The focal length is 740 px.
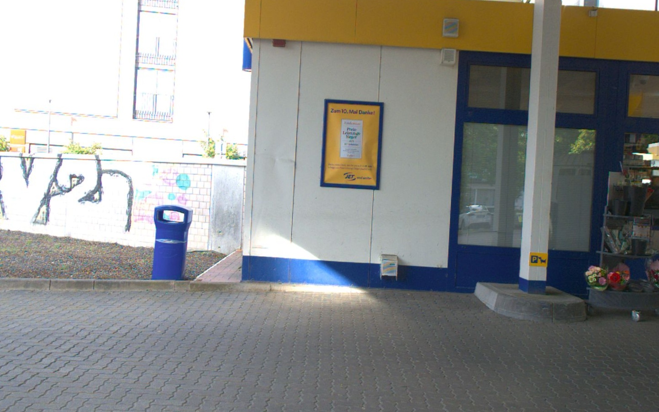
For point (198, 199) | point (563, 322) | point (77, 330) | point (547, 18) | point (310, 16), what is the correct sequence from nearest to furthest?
point (77, 330) < point (563, 322) < point (547, 18) < point (310, 16) < point (198, 199)

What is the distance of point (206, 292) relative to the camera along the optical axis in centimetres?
912

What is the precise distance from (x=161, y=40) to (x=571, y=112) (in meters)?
33.3

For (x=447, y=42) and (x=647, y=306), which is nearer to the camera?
(x=647, y=306)

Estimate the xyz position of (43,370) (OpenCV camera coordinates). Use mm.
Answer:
(-2250, 1232, 5803)

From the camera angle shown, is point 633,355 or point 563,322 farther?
point 563,322

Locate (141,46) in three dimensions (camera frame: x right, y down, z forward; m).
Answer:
(-9.99, -8.09, 39.22)

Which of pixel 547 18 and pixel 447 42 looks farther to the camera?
pixel 447 42

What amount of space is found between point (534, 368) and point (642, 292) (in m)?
2.66

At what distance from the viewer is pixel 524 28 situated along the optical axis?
917cm

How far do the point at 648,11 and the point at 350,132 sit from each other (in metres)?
3.96

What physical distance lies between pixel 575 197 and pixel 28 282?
697 cm

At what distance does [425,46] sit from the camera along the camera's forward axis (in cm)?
911

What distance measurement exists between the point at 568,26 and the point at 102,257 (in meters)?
8.01

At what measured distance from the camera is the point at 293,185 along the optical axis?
30.4 ft

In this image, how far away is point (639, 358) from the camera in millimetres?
6598

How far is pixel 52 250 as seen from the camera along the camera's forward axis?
12944mm

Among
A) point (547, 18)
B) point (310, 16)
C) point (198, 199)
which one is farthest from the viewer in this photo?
point (198, 199)

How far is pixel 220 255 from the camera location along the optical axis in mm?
13982

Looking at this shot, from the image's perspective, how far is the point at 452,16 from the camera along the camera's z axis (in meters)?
9.16

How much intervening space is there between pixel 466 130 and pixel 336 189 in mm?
1779

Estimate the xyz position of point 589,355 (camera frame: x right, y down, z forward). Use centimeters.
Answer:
(230, 126, 657)

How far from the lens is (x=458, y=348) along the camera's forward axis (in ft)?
21.8
